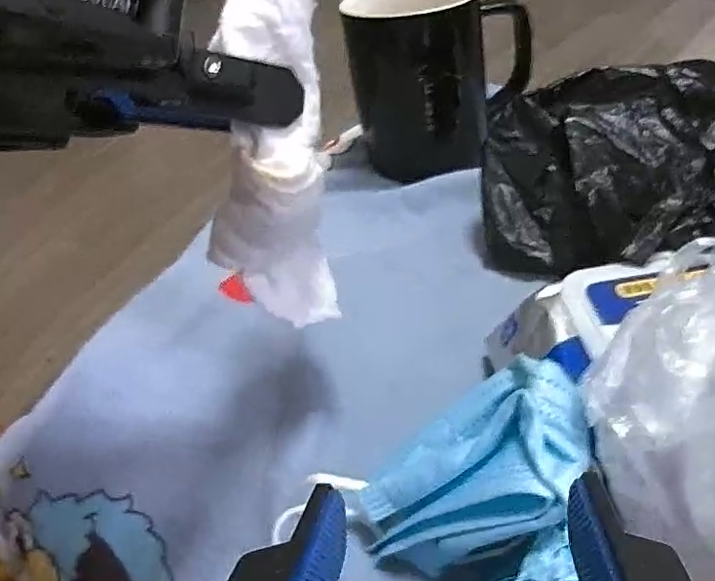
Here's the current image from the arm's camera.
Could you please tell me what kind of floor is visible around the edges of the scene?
A brown, wood-look floor

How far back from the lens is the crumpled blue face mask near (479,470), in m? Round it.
0.16 meters.

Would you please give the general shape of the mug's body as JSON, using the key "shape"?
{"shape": "cylindrical"}

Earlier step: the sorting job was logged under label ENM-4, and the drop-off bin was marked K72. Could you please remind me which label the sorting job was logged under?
The sorting job was logged under label ENM-4.

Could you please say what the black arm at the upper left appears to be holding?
A crumpled white tissue or cloth

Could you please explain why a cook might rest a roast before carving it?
Resting a roast helps it keep more of its juices when it is carved.

